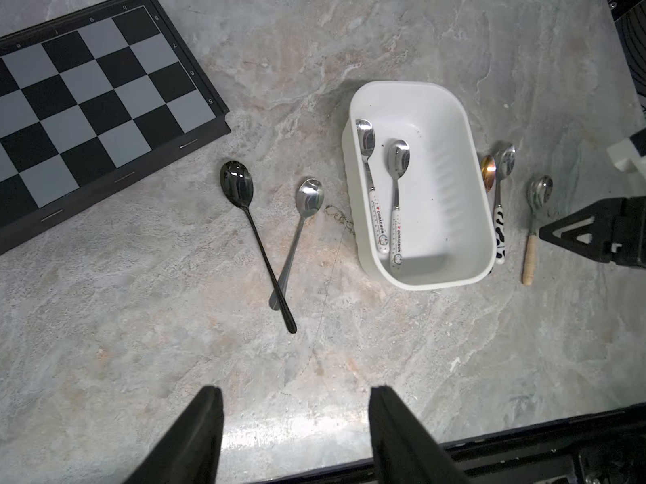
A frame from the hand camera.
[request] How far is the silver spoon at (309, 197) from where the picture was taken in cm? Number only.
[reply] 33.8
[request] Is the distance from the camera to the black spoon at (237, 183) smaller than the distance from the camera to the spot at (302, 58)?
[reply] Yes
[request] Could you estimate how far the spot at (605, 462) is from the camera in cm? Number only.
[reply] 38.8
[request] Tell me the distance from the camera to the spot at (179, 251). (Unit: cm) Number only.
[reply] 30.9
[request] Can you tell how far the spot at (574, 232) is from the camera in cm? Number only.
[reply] 38.0
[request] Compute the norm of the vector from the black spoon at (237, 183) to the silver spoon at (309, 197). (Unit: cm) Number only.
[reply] 8.9
